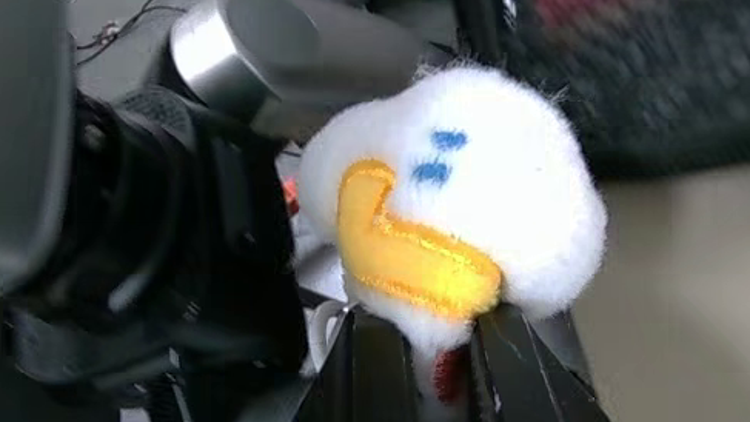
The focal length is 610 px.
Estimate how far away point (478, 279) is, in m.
0.08
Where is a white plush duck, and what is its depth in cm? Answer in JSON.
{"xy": [458, 211], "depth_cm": 8.1}
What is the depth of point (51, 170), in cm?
11.6
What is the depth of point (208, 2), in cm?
27.2
